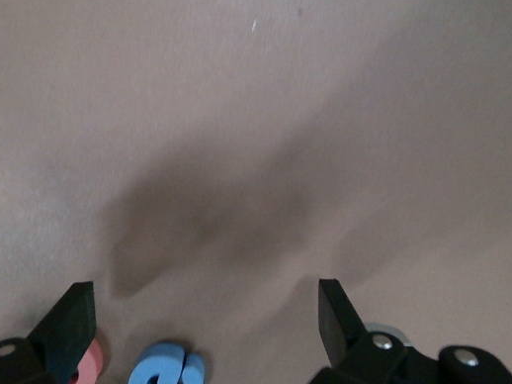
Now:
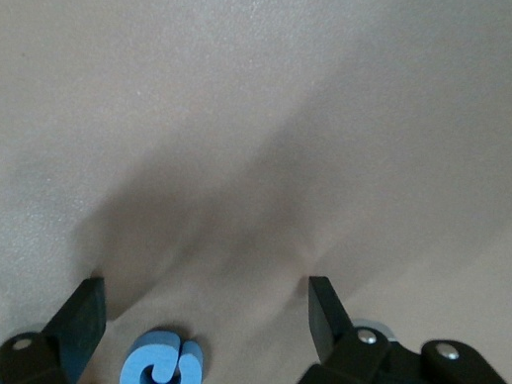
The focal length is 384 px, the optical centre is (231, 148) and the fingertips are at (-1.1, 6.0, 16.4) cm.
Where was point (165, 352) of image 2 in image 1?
[170, 364]
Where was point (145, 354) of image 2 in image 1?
[151, 365]
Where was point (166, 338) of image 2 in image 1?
[171, 351]
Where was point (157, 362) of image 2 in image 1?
[162, 373]
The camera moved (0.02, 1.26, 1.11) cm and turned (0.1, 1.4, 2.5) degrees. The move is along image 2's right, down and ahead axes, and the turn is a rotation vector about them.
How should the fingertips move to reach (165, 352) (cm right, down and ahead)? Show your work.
In image 1: (170, 364)
Lens distortion: small, but the point shifts too little to triangulate reliably
Estimated depth ≈ 14.6 cm
Right of the camera = (x - centre x) * depth / focal length = (165 - 231) * 14.6 / 384 = -2.5 cm
Down from the camera = (y - centre y) * depth / focal length = (352 - 148) * 14.6 / 384 = 7.8 cm
Offset = (right, down, depth) - fingertips = (-2.5, 7.8, 14.6) - (-1.1, 6.0, 16.4) = (-1.4, 1.8, -1.8) cm
Between the fingers? maybe
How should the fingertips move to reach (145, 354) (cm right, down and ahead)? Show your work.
In image 1: (151, 365)
Lens distortion: small
Corrected for the turn = (151, 365) rotated by (-0.1, -1.4, -2.5) degrees = (151, 371)
Shift in y = 371 - 354 = 17 px
Pixels from centre = 371 - 148 = 223 px
Depth = (focal length * move down - pixels from centre * move ahead) / shift = (384 * 1.26 - 223 * 1.11) / 17 = (483.84 - 247.53) / 17 = 236.31 / 17 = 13.9 cm
Right of the camera = (x - centre x) * depth / focal length = (145 - 231) * 13.9 / 384 = -3.1 cm
Down from the camera = (y - centre y) * depth / focal length = (354 - 148) * 13.9 / 384 = 7.5 cm
Offset = (right, down, depth) - fingertips = (-3.1, 7.5, 13.9) - (-1.1, 6.0, 16.4) = (-2.0, 1.5, -2.5) cm
Between the fingers? maybe
